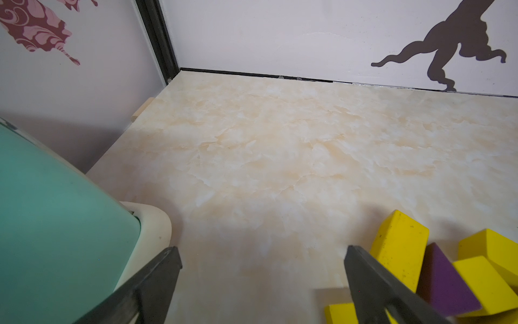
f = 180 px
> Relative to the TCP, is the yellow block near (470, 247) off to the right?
yes
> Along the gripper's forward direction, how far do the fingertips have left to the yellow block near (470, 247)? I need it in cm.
5.1
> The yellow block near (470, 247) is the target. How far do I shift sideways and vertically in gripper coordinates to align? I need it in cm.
19.5 to the right / 6.1 down
